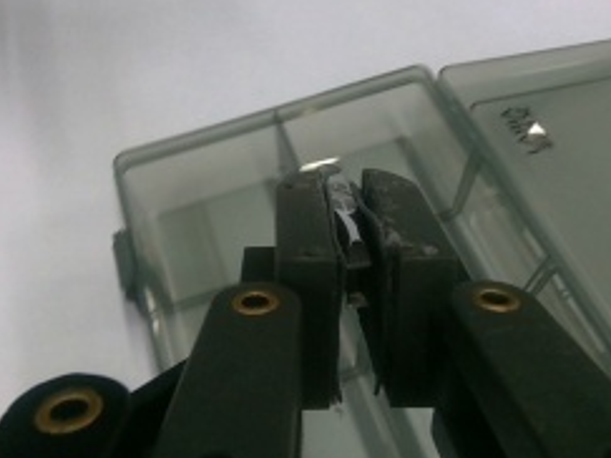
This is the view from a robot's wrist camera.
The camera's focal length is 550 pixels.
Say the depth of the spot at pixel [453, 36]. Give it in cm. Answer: 29
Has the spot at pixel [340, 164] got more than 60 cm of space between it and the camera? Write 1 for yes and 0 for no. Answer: 0
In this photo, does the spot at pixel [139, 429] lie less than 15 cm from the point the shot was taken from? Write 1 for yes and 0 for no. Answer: 1
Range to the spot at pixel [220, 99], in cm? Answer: 27
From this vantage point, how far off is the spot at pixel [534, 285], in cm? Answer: 19
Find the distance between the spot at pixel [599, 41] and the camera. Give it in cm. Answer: 26
